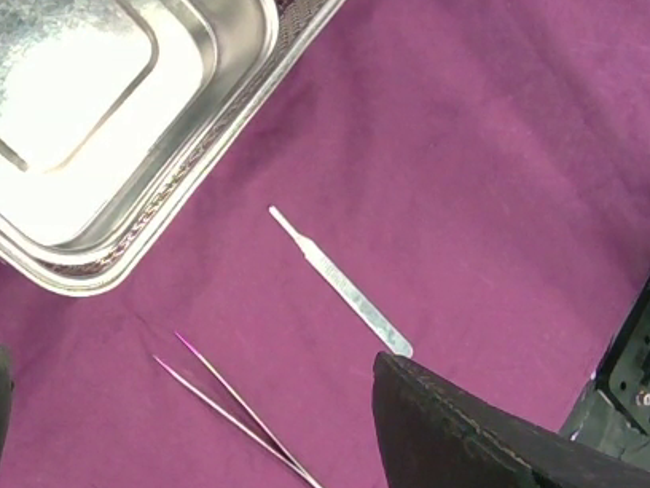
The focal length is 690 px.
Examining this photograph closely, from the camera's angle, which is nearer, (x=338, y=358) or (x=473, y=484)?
(x=473, y=484)

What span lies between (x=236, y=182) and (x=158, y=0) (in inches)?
3.76

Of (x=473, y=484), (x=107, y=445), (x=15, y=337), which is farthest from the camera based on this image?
(x=107, y=445)

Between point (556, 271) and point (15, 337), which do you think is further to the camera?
point (556, 271)

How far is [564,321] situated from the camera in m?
0.49

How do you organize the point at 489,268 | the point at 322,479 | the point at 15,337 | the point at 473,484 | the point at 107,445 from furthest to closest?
the point at 489,268 → the point at 322,479 → the point at 107,445 → the point at 15,337 → the point at 473,484

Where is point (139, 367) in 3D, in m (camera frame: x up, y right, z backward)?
(-0.059, -0.088, -0.317)

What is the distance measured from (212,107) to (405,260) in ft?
0.51

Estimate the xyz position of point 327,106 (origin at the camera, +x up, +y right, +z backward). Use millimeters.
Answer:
(75, 0, -386)

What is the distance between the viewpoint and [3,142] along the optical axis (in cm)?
28.5

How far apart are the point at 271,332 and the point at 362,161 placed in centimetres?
11.0

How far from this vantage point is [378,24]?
16.08 inches

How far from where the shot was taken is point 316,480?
369 millimetres

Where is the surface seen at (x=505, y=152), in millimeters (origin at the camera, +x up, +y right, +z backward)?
(57, 110, -462)

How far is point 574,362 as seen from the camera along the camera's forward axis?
1.614ft

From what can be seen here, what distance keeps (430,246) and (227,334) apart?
0.14m

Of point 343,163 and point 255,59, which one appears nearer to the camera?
point 255,59

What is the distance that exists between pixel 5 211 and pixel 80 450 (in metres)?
0.11

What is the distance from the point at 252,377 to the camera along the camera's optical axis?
1.152 feet

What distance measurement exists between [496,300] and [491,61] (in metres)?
0.15

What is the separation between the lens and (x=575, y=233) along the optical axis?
19.60 inches

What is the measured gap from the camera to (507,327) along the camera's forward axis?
18.01 inches

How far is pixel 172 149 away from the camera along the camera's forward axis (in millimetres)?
317
